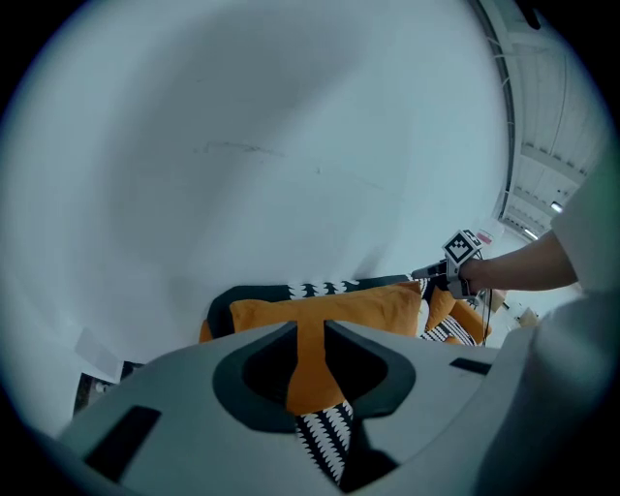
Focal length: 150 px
**Looking at this photo, what's the depth of the spot at (283, 232)?**
30.2 centimetres

**If I'm looking through this camera, how far away is the spot at (287, 160)?**
23.1 centimetres

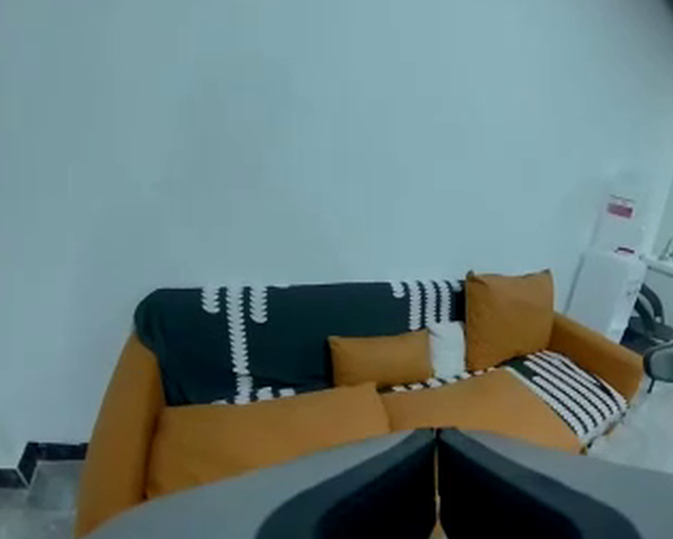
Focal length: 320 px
**Looking at this photo, what's the depth of the spot at (477, 317)?**
108.0 centimetres

**If I'm looking through this camera, how far away is the spot at (661, 129)?**
140.0 centimetres

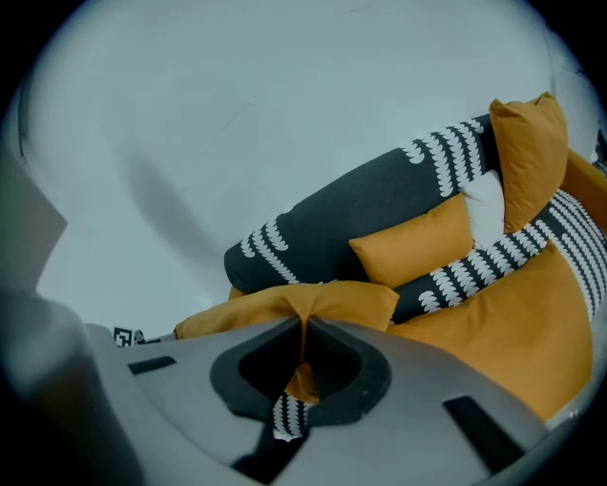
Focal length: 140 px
**Looking at this photo, what's the depth of the spot at (246, 159)?**
34.7 centimetres

**If I'm looking through this camera, how far away is the spot at (324, 112)?**
26.8 centimetres

